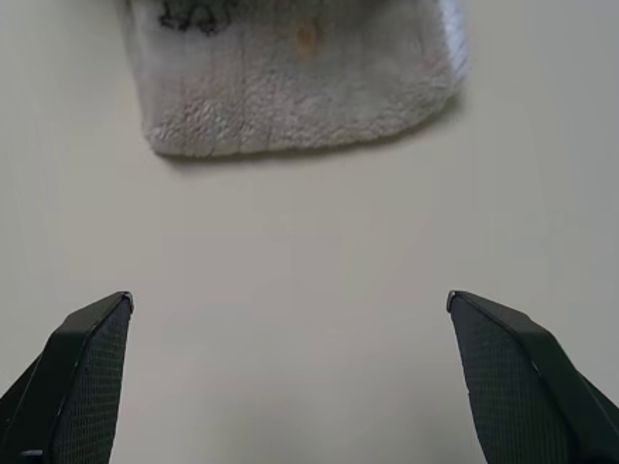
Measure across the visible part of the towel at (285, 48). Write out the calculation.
Real size ≈ 16.3 cm
Edges: (127, 48), (465, 48)
Size in the image = 465 − 127 = 338 px
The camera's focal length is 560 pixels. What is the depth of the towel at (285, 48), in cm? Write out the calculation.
Depth = focal length × real size / size in the image = 560 × 16.3 / 338 = 27.0 cm
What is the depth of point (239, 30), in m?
0.265
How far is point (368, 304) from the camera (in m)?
0.253
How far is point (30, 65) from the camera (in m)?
0.278
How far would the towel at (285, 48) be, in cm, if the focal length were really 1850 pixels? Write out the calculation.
Depth = focal length × real size / size in the image = 1850 × 16.3 / 338 = 89.2 cm
